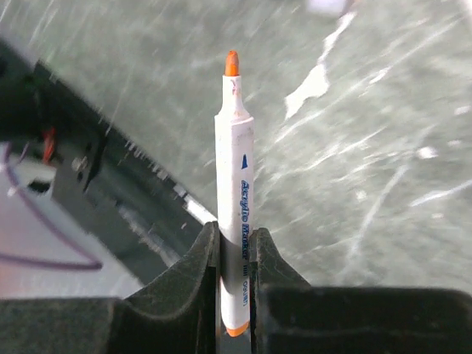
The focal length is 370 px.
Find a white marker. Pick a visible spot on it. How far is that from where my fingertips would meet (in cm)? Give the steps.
Where the fingertips would meet: at (242, 237), depth ≈ 14.9 cm
White marker: at (234, 184), depth ≈ 13.0 cm
Ahead = object depth - fingertip depth = 13.0 - 14.9 = -1.9 cm
Right of the fingertips ≈ -0.2 cm
Down from the fingertips ≈ -2.1 cm
Straight-line distance = √(ahead² + right² + down²) = √((-1.9)² + (-0.2)² + (-2.1)²) = 2.8 cm
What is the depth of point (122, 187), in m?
0.344
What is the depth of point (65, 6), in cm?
32.9
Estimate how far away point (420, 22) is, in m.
0.198
